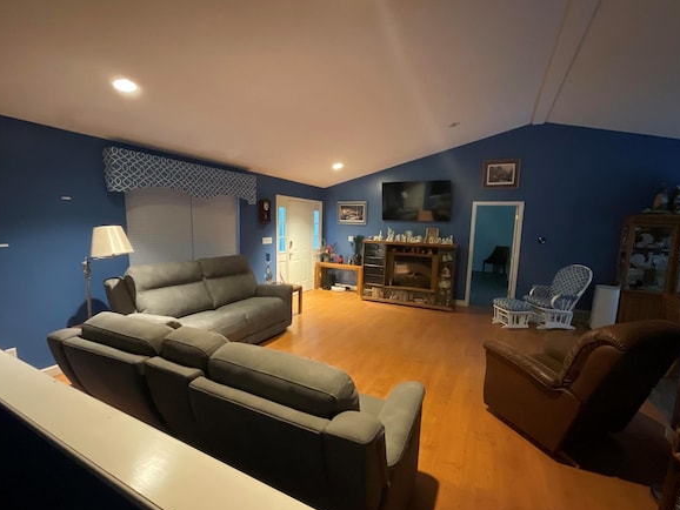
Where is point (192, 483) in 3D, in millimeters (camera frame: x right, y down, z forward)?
(-272, 424, 575)

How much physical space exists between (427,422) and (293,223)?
4.34 meters

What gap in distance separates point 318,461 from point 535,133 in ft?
18.2

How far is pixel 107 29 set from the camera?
1.85 metres

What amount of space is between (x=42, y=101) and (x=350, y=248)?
486 cm

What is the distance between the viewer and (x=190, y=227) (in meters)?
4.04

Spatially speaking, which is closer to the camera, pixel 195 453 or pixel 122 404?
pixel 195 453

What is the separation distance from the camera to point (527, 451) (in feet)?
6.28

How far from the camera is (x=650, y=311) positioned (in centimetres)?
388

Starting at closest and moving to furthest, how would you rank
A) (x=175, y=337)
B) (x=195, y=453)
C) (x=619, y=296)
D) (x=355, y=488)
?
(x=195, y=453) < (x=355, y=488) < (x=175, y=337) < (x=619, y=296)

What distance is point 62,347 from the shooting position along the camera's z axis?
1.78 metres

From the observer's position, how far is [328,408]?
1073 millimetres

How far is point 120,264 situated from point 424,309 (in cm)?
427

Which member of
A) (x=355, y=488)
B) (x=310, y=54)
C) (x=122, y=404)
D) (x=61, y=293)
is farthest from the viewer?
(x=61, y=293)

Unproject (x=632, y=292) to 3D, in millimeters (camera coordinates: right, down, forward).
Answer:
(3831, 488, 3973)

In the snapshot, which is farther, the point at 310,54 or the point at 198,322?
the point at 198,322

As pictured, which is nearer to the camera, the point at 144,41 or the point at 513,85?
the point at 144,41

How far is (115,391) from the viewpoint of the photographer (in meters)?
1.67

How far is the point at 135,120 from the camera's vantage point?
9.45 ft

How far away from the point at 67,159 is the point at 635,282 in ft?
21.6

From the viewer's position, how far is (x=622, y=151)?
172 inches

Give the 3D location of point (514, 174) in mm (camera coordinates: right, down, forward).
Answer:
(2815, -1287, 4967)

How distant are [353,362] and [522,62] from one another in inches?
126
